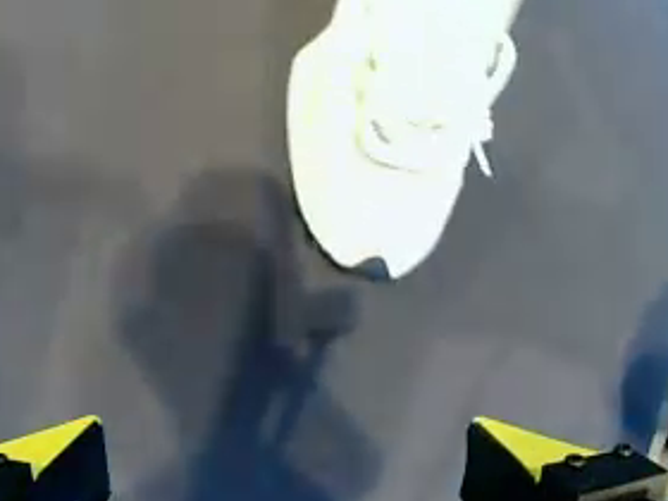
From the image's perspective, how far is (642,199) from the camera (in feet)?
1.248

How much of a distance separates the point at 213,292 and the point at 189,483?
0.128 meters

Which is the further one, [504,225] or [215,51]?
[504,225]

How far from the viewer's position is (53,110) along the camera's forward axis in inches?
10.92

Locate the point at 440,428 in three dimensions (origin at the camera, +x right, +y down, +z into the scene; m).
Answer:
(0.075, 0.123, 0.332)

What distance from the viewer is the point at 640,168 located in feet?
1.250

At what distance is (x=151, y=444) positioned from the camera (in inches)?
11.34

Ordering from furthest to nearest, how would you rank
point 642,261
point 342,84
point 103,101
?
point 642,261 → point 103,101 → point 342,84

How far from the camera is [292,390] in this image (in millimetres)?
309

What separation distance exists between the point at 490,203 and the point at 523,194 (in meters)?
0.031

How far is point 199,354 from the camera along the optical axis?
0.974ft

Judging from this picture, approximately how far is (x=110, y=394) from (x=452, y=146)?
9.70 inches

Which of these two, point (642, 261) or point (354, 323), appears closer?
point (354, 323)

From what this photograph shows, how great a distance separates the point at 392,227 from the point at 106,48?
0.705 feet

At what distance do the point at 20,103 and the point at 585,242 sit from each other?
421 millimetres

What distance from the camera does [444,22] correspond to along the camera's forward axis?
0.232 m

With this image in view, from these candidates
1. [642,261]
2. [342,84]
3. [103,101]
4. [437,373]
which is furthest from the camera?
[642,261]

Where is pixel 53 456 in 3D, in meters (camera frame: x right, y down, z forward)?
(-0.051, 0.039, 0.078)

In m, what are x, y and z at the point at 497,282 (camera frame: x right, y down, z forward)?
(0.115, 0.023, 0.343)

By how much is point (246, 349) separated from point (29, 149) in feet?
0.620

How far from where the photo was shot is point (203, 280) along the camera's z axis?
29.8cm

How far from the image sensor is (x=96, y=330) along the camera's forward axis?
28.2 centimetres

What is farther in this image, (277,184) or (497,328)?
(497,328)
